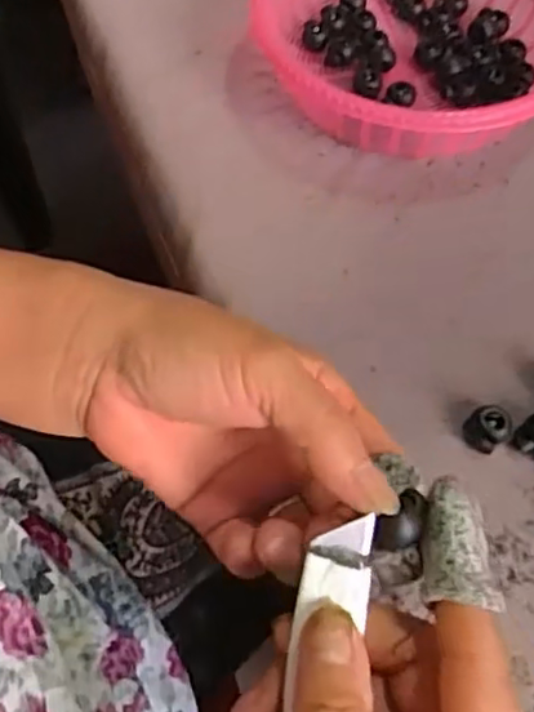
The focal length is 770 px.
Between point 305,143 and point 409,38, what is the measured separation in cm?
9.8

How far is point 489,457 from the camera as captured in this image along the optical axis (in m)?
0.327

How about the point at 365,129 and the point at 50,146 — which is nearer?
the point at 365,129

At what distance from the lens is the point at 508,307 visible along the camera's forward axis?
0.360 m

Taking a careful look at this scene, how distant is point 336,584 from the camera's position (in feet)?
0.788

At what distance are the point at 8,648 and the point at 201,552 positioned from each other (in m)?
0.150

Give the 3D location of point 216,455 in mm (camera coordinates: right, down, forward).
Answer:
(-19, 36, 288)

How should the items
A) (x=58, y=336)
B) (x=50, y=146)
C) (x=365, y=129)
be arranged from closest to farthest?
(x=58, y=336), (x=365, y=129), (x=50, y=146)

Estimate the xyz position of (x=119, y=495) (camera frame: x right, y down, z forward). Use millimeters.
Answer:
(-76, 70, 395)

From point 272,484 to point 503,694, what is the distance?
0.325 feet

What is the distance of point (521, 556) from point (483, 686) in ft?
0.304

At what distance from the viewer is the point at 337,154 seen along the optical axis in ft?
1.309

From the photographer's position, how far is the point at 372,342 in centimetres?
34.7

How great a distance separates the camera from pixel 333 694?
225mm

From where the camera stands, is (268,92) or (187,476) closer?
(187,476)

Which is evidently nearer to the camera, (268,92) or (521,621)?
(521,621)

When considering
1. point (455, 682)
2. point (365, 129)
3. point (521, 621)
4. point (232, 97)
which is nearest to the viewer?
point (455, 682)

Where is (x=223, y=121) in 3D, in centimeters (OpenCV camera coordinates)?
(-2.4, -12.9, 40.9)

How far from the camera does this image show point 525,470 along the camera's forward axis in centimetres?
32.5

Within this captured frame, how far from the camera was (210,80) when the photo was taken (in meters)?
0.426

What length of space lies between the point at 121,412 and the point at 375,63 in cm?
25.7

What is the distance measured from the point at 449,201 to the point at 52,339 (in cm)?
22.0

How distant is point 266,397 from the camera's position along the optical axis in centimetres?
24.4
